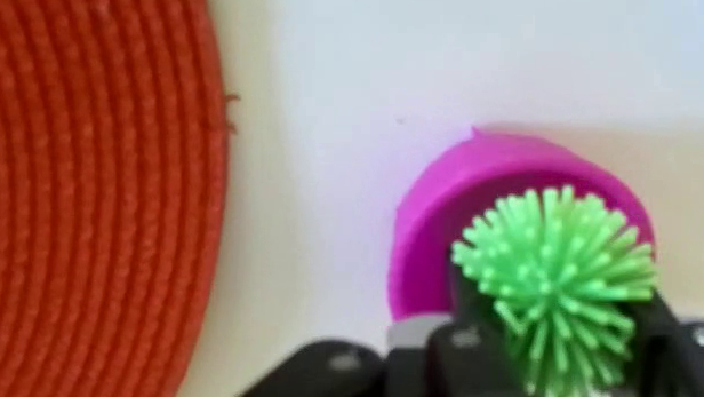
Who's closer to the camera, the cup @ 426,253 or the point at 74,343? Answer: The cup @ 426,253
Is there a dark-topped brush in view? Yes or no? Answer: No
